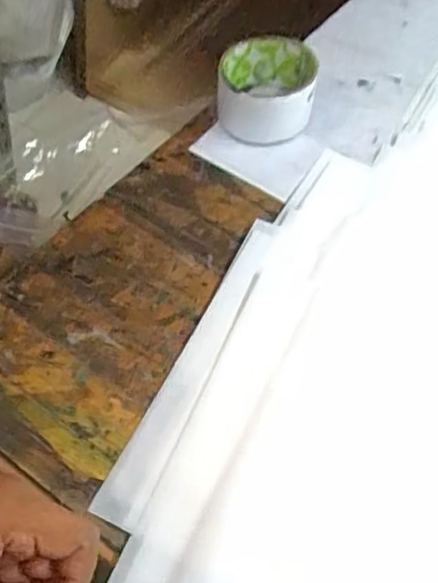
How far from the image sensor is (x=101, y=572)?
324 mm

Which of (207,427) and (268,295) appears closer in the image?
(207,427)

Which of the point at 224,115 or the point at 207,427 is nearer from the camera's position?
the point at 207,427

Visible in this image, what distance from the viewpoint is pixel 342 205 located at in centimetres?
53.0

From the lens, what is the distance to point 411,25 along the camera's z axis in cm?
69.4

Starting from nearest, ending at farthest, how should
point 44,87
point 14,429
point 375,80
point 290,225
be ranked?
point 14,429 → point 290,225 → point 375,80 → point 44,87

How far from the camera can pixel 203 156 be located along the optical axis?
544mm

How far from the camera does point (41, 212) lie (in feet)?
3.060

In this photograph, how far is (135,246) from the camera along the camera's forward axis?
473 millimetres

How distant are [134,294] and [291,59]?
0.889 feet

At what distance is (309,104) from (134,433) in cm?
32.4

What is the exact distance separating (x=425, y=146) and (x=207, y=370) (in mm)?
323

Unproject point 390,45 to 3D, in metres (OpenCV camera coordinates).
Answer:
(0.167, -0.241, 0.670)

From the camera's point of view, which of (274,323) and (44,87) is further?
(44,87)

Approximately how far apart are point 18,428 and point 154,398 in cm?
9.1

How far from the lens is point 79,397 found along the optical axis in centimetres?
38.9

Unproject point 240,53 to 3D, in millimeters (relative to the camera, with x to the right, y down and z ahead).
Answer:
(15, -203, 564)

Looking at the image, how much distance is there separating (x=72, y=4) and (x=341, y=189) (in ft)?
4.100

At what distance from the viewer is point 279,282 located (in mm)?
469

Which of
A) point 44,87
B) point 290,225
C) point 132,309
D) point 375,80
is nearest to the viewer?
point 132,309

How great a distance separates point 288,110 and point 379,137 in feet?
0.339

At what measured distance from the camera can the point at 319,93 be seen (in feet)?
1.890

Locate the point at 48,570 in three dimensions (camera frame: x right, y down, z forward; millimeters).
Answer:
(-88, 145, 288)
